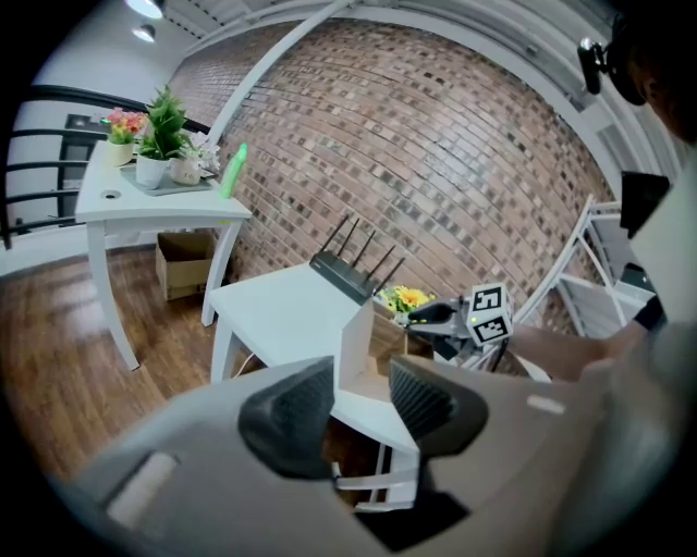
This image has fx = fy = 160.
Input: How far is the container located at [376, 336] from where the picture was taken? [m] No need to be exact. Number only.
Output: 0.34
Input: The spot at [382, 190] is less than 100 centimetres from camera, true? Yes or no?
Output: Yes
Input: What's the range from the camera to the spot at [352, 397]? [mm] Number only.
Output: 251
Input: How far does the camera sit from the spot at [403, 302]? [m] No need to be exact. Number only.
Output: 0.46
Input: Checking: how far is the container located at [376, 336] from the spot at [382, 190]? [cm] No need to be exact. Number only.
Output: 62
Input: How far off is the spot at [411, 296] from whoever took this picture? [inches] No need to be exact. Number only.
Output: 19
